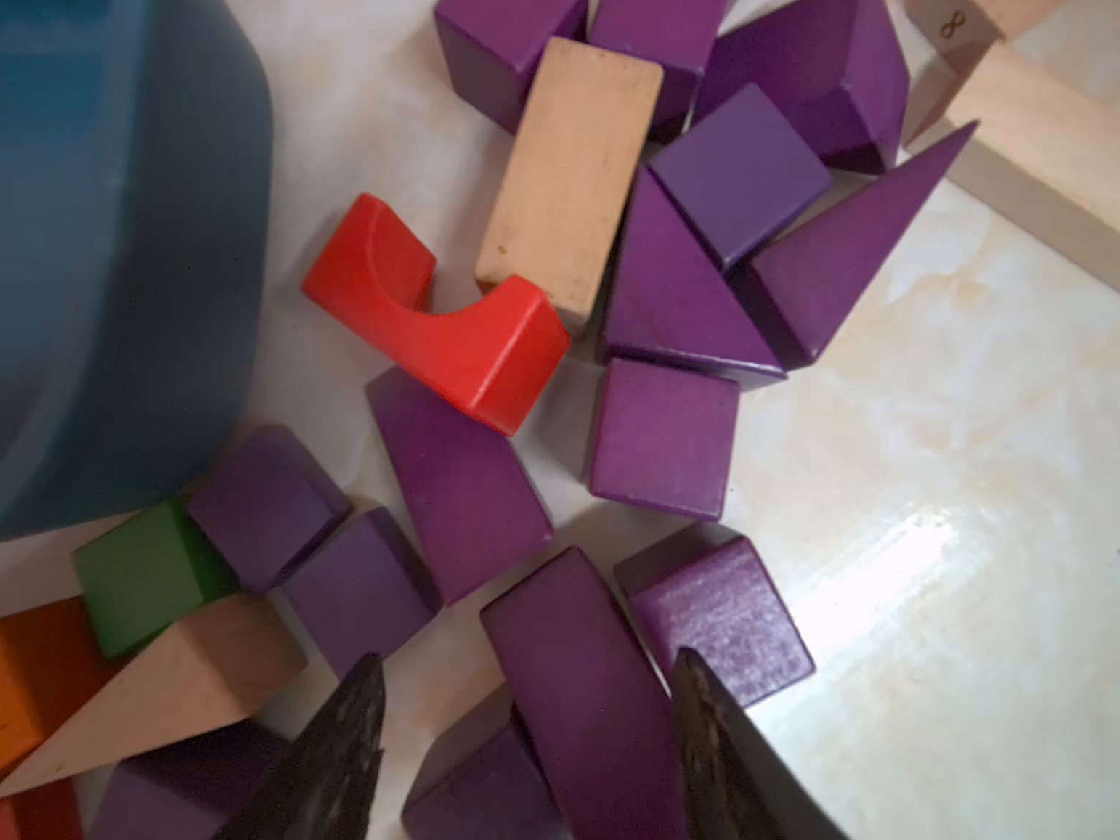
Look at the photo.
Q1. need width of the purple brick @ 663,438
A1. 0.030 m

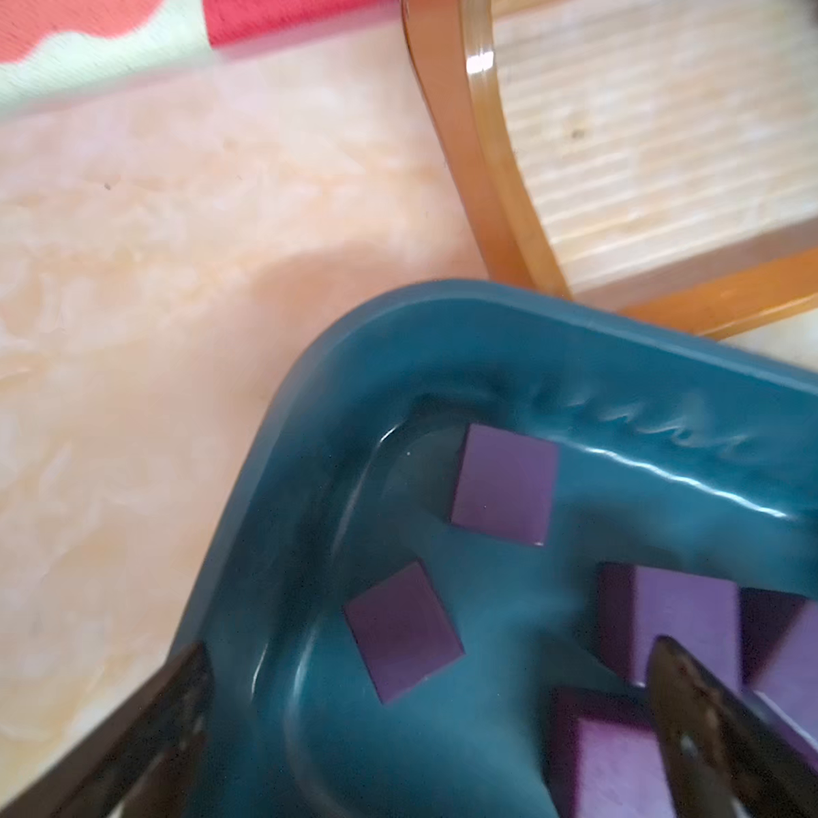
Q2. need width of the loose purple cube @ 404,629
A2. 0.029 m

